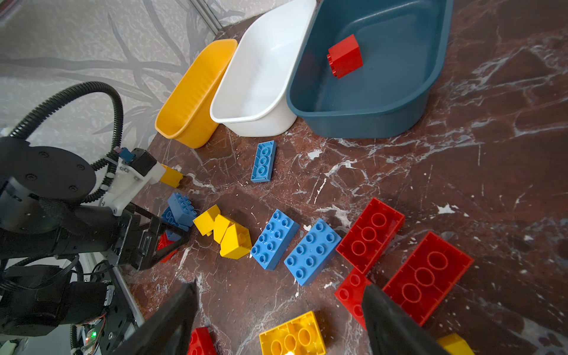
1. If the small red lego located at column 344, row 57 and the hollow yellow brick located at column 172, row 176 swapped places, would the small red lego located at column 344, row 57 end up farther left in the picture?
yes
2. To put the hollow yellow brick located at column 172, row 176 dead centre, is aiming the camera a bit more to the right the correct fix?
no
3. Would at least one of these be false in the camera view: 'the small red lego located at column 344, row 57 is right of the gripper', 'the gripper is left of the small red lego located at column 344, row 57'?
no
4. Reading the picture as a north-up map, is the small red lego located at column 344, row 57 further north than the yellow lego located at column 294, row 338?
yes
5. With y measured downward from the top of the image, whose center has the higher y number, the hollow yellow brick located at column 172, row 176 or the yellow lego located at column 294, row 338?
the yellow lego
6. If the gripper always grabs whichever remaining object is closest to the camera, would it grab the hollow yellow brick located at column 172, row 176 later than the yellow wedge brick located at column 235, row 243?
yes
